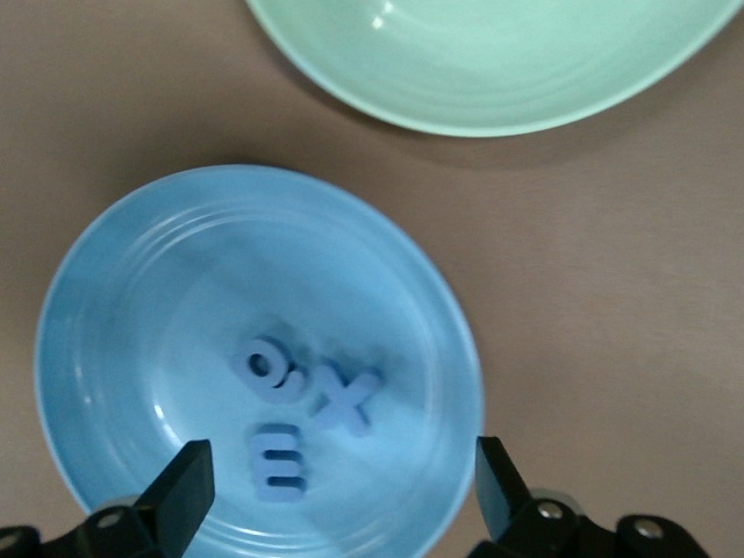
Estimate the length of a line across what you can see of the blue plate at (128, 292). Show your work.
True span ≈ 19.8 cm
Opposite edges: (35, 362), (478, 362)
Span in pixels = 478 - 35 = 443 px
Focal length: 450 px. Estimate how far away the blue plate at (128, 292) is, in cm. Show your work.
Distance from the camera = focal length · true span / span in pixels = 450 · 19.8 / 443 = 20.1 cm
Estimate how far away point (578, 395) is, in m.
0.202
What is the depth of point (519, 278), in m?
0.198
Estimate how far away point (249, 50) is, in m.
0.199
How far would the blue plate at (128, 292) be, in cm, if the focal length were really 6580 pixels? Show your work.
Distance from the camera = focal length · true span / span in pixels = 6580 · 19.8 / 443 = 294.1 cm
